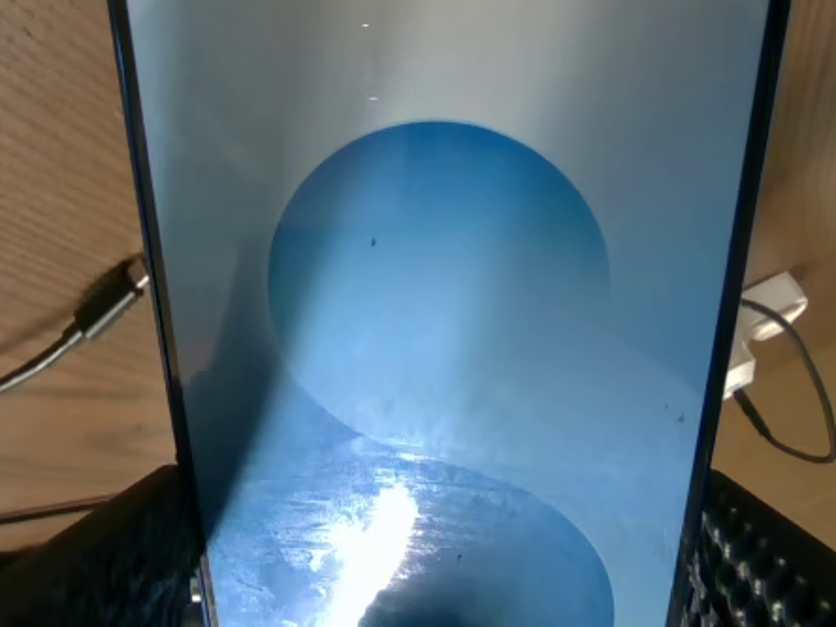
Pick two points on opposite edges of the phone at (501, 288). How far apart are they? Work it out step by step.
Physical size ≈ 7.6 cm
Edge pixels: (155, 288), (739, 288)
Apparent size = 739 - 155 = 584 px
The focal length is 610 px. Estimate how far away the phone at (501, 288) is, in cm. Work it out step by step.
Distance = focal length × physical size / apparent size = 610 × 7.6 / 584 = 7.9 cm
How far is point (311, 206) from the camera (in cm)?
7.7
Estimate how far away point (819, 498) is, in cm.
75.6
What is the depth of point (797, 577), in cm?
7.2
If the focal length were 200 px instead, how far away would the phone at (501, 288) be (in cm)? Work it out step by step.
Distance = focal length × physical size / apparent size = 200 × 7.6 / 584 = 2.6 cm
